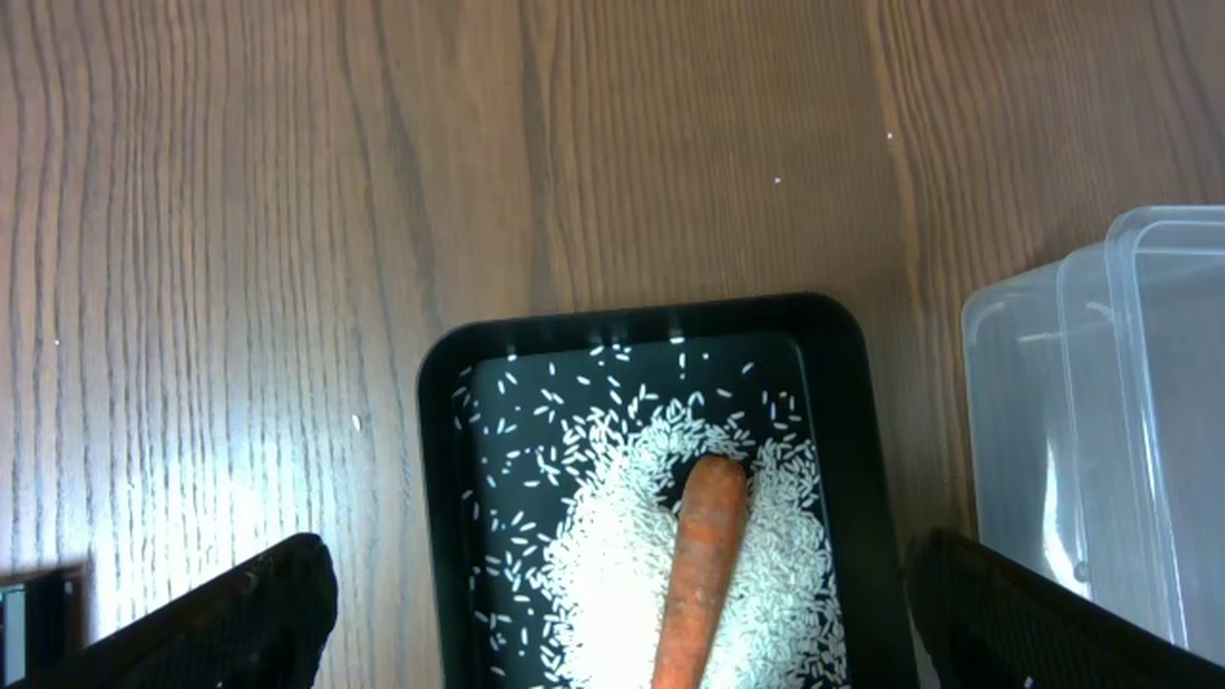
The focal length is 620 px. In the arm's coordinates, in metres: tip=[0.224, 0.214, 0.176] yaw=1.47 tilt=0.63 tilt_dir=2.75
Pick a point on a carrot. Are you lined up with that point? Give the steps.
Carrot: at (716, 487)
Where the gripper would land if lowered vertically: (528, 480)
Offset right in the image ≈ 0.077 m
Offset up in the image ≈ -0.002 m
Image right, in the arm's axes = (cos(yaw), sin(yaw)) = (cos(1.47), sin(1.47)) = (0.101, 0.995)
Image up, in the arm's axes = (-sin(yaw), cos(yaw)) = (-0.995, 0.101)
Move = offset right * image right + offset up * image up = 0.077 * (0.101, 0.995) + (-0.002) * (-0.995, 0.101) = (0.010, 0.076) m
New position = tip + move = (0.224, 0.214) + (0.010, 0.076) = (0.234, 0.290) m
Distance to move = sqrt(0.010^2 + 0.076^2) = 0.077 m
Lined up (within 0.02 m)? 0.077 >= 0.02, so no
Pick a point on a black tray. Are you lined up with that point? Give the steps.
Black tray: at (793, 333)
Where the gripper would land if lowered vertically: (528, 480)
Offset right in the image ≈ 0.124 m
Offset up in the image ≈ 0.069 m
Image right, in the arm's axes = (cos(yaw), sin(yaw)) = (cos(1.47), sin(1.47)) = (0.101, 0.995)
Image up, in the arm's axes = (-sin(yaw), cos(yaw)) = (-0.995, 0.101)
Move = offset right * image right + offset up * image up = 0.124 * (0.101, 0.995) + 0.069 * (-0.995, 0.101) = (-0.056, 0.130) m
New position = tip + move = (0.224, 0.214) + (-0.056, 0.130) = (0.168, 0.344) m
Distance to move = sqrt((-0.056)^2 + 0.130^2) = 0.142 m
Lined up (within 0.02 m)? 0.142 >= 0.02, so no
